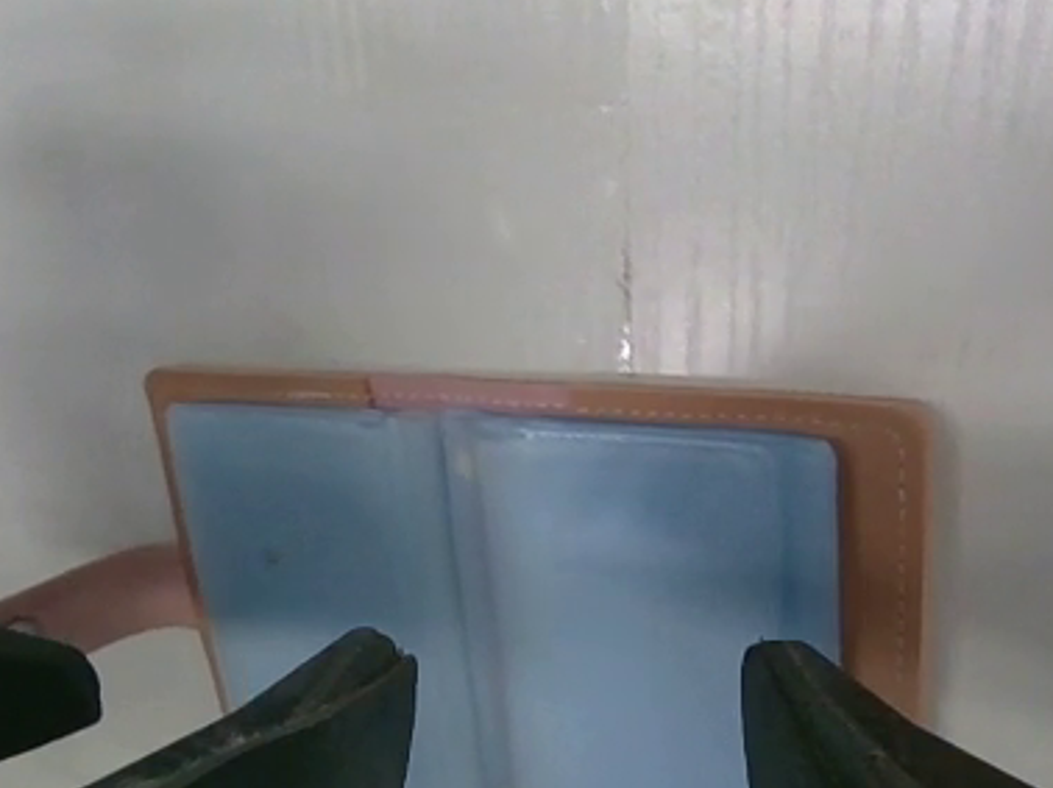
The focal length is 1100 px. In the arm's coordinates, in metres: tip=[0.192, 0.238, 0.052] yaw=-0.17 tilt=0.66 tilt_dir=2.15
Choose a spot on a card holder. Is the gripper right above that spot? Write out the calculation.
Card holder: at (578, 572)
Where the gripper would land: (682, 557)
Gap right in the picture ≈ -0.020 m
Gap up in the picture ≈ -0.007 m
Picture right, in the arm's axes = (cos(yaw), sin(yaw)) = (cos(-0.17), sin(-0.17)) = (0.986, -0.169)
Picture up, in the arm's axes = (-sin(yaw), cos(yaw)) = (0.169, 0.986)
Move = gap right × picture right + gap up × picture up = -0.020 × (0.986, -0.169) + (-0.007) × (0.169, 0.986) = (-0.021, -0.004) m
Target = tip + move = (0.192, 0.238) + (-0.021, -0.004) = (0.171, 0.234) m
Length of the move = √((-0.021)² + (-0.004)²) = 0.021 m
Lined up (within 0.02 m)? 0.021 ≥ 0.02, so no
